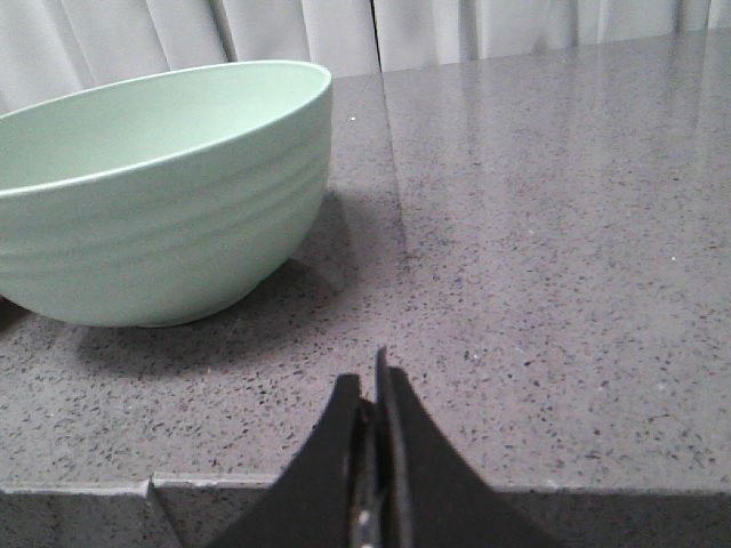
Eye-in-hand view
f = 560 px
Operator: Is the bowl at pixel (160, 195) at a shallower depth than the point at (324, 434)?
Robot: No.
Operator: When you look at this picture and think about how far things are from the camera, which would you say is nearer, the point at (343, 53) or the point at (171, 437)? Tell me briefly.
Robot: The point at (171, 437) is closest.
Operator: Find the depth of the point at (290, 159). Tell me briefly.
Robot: 9.2 inches or so.
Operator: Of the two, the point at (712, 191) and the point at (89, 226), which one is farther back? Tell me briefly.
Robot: My answer is the point at (712, 191).
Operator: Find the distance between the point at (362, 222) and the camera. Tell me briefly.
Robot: Approximately 14.1 inches.
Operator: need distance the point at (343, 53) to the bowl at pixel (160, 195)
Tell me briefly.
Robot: ~23.2 inches
